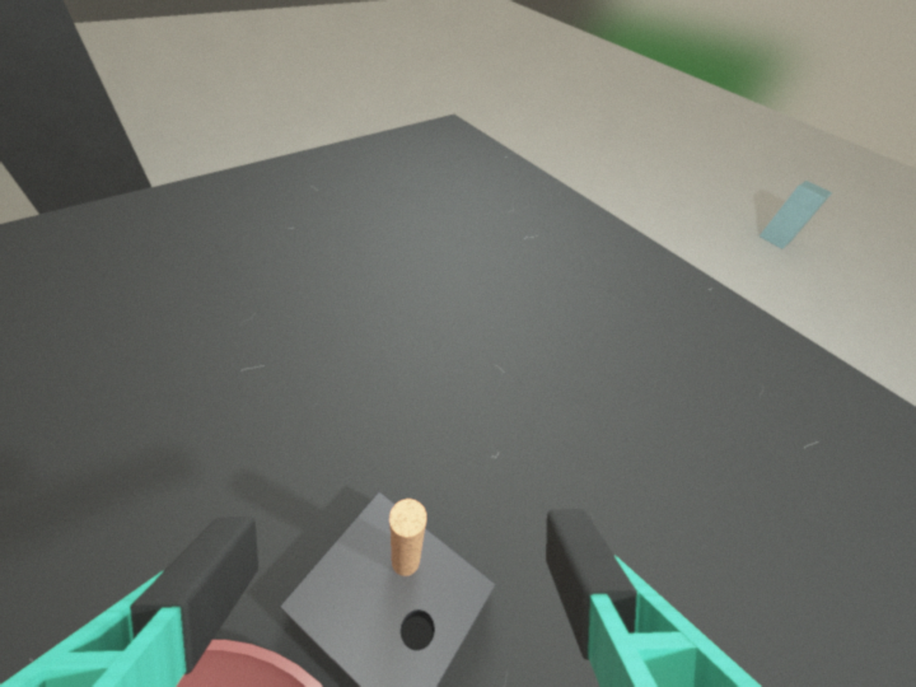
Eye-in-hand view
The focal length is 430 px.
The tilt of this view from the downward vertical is 40°.
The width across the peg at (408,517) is 1.4 centimeters.
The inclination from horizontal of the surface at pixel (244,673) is 34°.
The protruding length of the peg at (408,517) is 6.6 centimeters.
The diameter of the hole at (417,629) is 1.6 centimeters.
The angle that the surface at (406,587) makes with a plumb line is 90°.
